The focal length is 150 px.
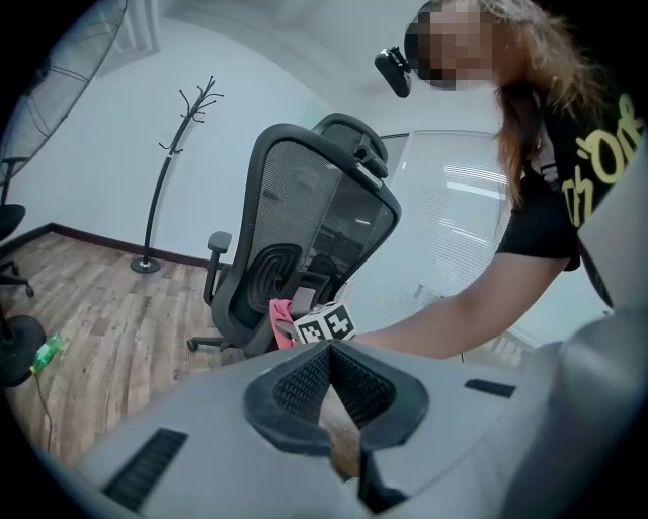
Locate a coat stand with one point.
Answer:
(159, 187)

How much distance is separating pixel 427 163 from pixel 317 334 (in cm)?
176.9

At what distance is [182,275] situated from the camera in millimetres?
1139

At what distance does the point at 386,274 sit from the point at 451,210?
30.93 inches

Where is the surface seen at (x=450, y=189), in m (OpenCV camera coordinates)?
(1.077, -0.625, 1.029)

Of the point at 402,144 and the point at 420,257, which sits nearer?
the point at 420,257

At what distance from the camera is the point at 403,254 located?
1254 mm

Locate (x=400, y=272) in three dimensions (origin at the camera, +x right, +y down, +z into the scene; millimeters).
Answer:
(651, 94, 1243)

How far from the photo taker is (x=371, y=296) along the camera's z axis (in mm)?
1384

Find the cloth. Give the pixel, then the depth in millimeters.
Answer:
[277, 315], 345 millimeters

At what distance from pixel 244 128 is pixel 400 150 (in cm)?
170.7

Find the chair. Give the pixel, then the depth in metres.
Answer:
(305, 224), 0.427 metres

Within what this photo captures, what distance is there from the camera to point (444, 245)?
1020mm

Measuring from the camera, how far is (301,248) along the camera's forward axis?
47.2 centimetres

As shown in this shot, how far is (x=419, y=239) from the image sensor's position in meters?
1.175

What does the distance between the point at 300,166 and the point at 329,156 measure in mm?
72

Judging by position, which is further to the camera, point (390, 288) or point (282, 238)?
point (390, 288)

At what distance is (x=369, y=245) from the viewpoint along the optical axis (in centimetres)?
55.8

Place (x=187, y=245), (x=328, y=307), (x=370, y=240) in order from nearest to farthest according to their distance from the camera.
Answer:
1. (x=328, y=307)
2. (x=370, y=240)
3. (x=187, y=245)

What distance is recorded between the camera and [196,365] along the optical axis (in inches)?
21.42
